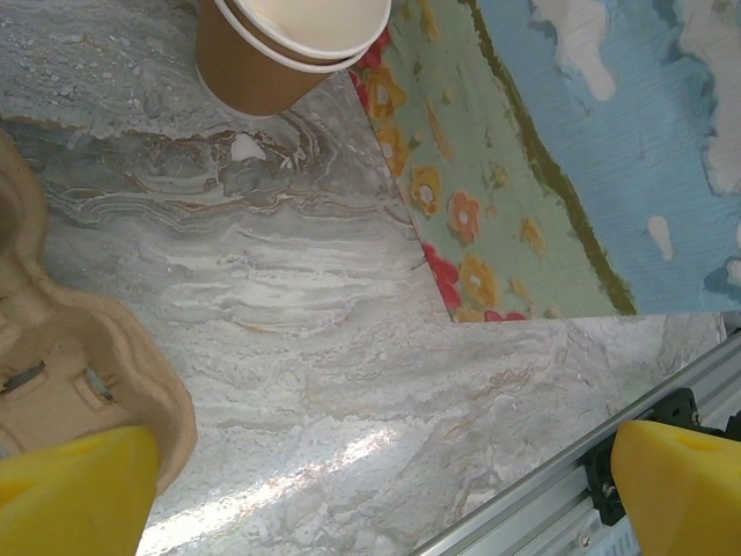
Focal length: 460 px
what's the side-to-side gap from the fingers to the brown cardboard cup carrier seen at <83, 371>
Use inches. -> Left by 5.8 inches.
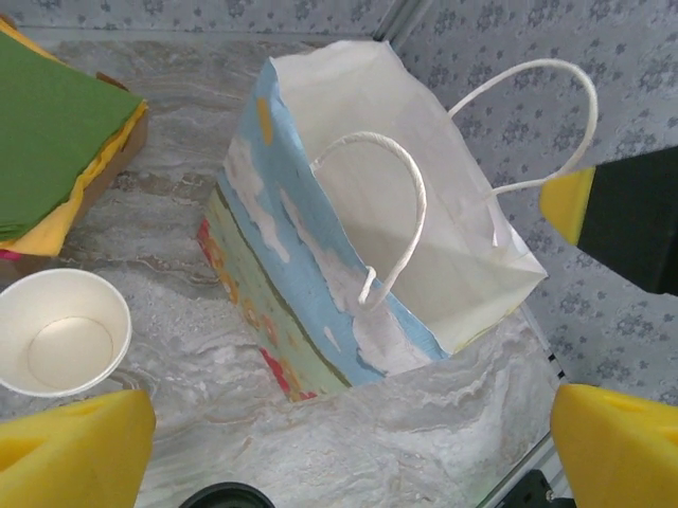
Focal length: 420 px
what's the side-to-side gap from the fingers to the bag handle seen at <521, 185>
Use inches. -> Right by 4.5 inches.
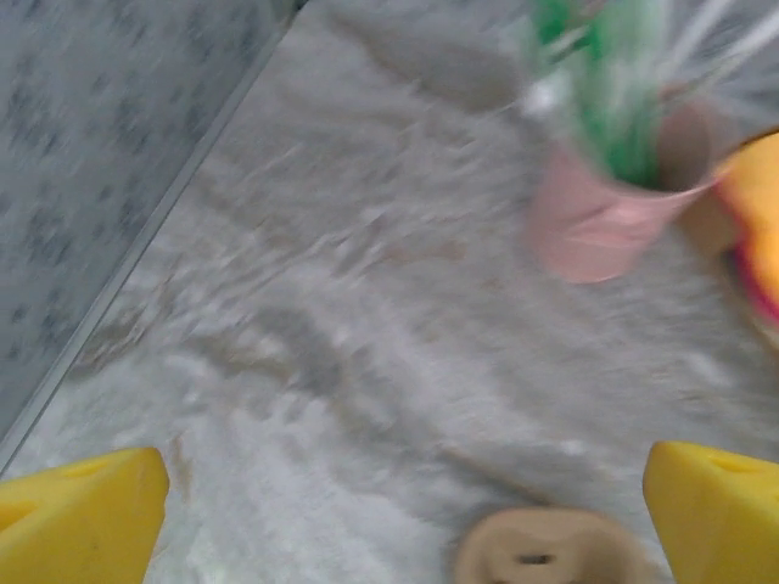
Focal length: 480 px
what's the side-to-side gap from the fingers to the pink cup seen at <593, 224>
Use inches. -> Right by 4.6 inches.
